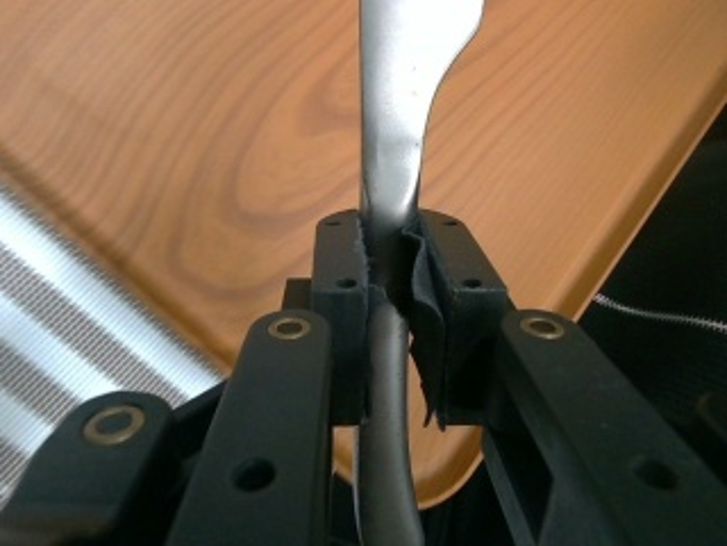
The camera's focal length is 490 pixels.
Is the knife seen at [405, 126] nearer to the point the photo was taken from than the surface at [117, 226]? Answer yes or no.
yes
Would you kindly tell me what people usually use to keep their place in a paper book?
A bookmark
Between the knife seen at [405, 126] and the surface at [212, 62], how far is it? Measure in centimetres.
12.4 centimetres
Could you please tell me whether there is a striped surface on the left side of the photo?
Yes, there is.
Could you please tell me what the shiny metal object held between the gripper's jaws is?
It is a knife.
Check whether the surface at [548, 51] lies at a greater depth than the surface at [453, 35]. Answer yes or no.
yes
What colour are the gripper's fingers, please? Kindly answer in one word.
Black
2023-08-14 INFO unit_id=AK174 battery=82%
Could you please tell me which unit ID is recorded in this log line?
The unit ID recorded is AK174.
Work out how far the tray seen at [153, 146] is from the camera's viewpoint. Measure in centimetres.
17.4 centimetres
